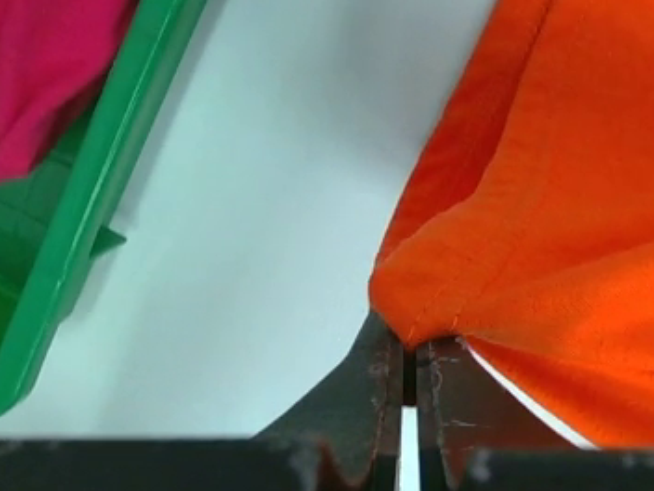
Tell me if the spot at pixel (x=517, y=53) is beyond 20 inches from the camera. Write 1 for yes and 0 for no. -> 0
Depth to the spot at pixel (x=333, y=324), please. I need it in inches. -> I'd say 11.5 inches.
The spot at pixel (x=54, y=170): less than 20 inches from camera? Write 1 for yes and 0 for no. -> 1
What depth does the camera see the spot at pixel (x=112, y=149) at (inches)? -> Its depth is about 8.9 inches.
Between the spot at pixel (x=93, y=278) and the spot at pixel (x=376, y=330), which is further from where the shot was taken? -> The spot at pixel (x=93, y=278) is the more distant one.
